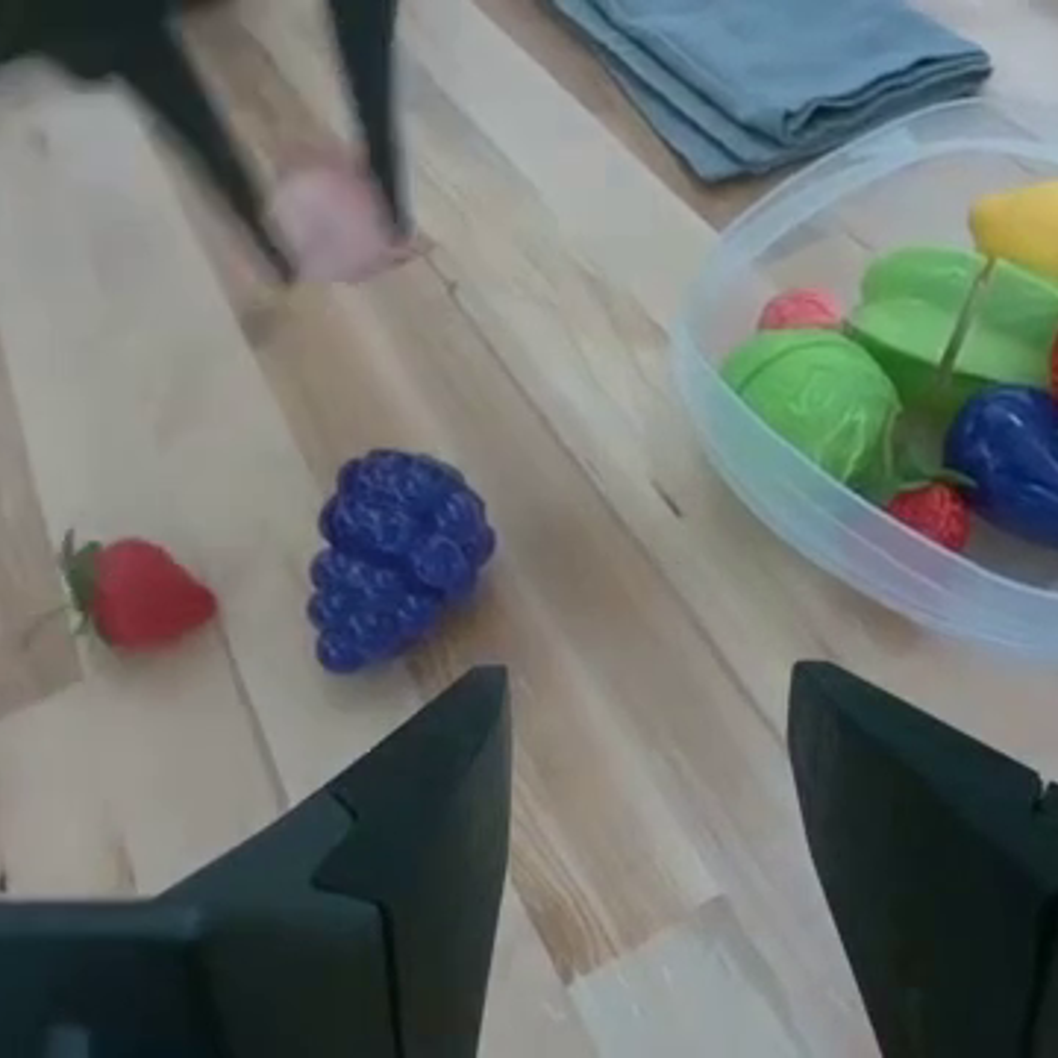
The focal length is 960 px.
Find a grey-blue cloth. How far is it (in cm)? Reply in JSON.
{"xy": [756, 77], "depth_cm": 39.5}
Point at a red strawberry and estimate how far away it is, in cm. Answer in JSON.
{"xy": [136, 598], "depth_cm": 27.5}
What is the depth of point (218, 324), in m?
0.371
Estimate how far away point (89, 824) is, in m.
0.261
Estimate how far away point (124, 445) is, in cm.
34.1
